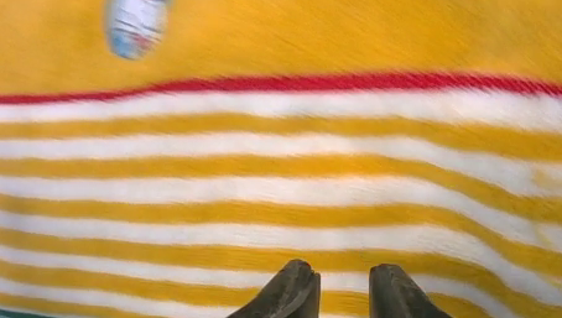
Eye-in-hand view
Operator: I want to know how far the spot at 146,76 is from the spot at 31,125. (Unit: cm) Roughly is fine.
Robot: 7 cm.
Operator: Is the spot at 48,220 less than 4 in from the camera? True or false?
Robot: False.
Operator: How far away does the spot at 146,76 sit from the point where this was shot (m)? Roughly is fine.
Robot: 0.22 m.
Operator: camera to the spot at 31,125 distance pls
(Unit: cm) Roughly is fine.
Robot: 25 cm.
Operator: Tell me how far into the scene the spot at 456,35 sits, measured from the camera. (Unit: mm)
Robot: 153 mm.
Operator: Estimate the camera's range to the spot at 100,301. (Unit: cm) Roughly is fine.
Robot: 24 cm.
